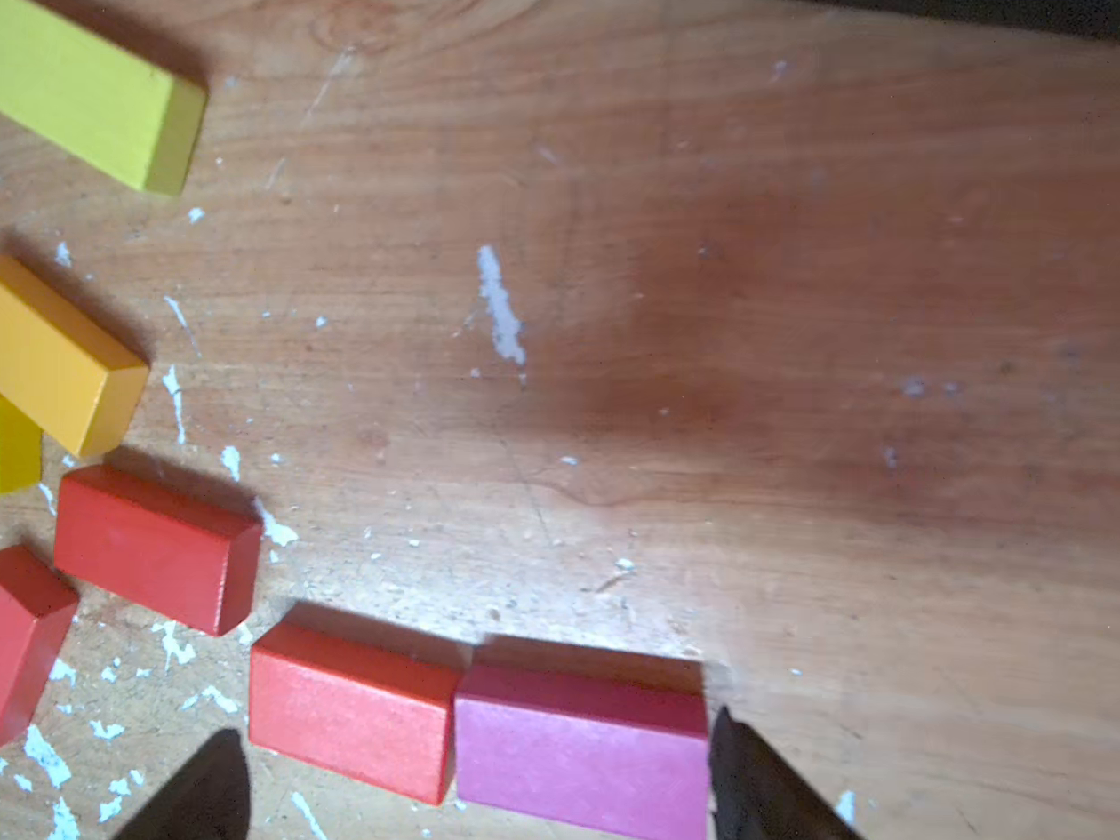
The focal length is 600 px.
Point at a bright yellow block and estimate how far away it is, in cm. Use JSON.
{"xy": [110, 107], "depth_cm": 15.5}
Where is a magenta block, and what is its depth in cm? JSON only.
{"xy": [579, 751], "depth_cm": 14.2}
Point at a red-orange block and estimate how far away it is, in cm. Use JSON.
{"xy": [15, 611], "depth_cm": 18.9}
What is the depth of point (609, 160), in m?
0.14
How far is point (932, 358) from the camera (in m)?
0.12
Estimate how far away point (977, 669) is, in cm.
12.9
